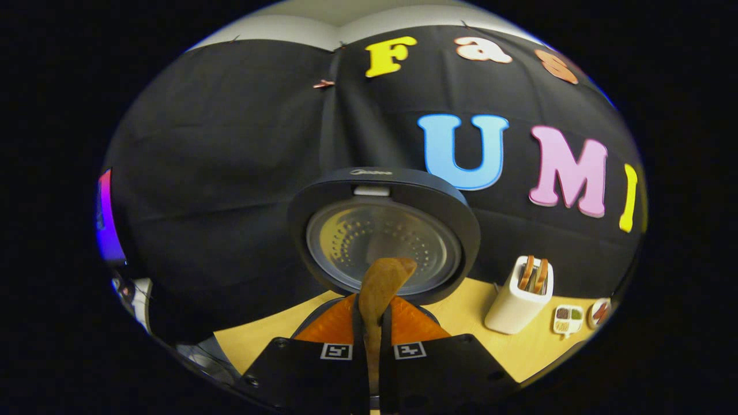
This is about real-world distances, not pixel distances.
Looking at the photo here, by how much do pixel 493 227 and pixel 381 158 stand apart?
0.49 m

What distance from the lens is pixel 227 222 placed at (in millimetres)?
675

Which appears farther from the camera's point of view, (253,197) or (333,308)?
(253,197)

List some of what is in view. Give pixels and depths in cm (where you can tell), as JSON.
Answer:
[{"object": "small divided dish", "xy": [568, 318]}, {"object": "white chopstick holder", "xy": [519, 300]}, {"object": "wooden spoon", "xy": [380, 282], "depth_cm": 11.1}, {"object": "open lid", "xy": [383, 242]}]

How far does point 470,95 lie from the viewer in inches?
17.40

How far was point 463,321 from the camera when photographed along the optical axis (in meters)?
0.36

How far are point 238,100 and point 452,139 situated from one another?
2.993ft

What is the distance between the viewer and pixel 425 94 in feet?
1.71

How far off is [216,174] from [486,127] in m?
1.08

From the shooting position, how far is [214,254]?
65.6 cm

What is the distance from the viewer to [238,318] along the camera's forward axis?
657 millimetres

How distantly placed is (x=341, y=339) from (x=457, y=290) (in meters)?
0.55

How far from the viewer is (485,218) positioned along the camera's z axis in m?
0.53

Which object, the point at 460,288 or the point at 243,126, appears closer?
the point at 460,288

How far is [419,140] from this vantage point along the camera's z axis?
597 mm

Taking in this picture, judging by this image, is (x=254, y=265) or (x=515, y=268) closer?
(x=515, y=268)

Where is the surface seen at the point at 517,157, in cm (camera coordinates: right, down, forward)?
(46.7, -20.0, 42.5)

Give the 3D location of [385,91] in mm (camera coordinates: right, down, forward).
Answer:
(60, -562, 604)
